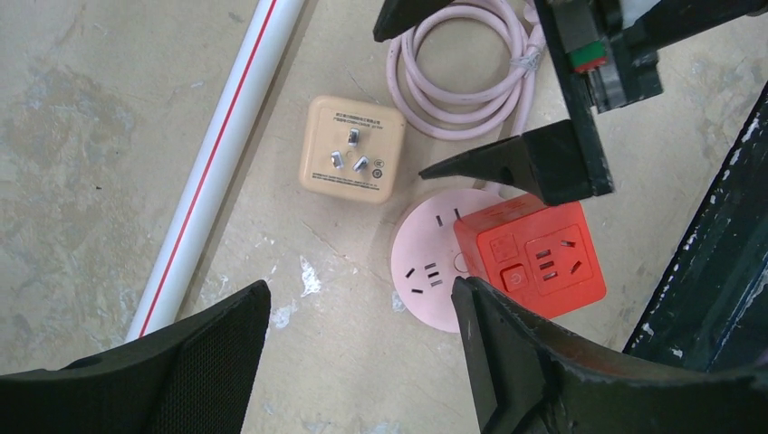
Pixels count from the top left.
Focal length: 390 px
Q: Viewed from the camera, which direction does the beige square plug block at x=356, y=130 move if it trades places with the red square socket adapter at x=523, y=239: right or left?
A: right
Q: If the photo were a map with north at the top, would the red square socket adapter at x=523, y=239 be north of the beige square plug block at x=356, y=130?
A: no
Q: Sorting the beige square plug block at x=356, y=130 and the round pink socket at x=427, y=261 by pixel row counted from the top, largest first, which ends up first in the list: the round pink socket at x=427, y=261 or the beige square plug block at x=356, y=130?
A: the round pink socket
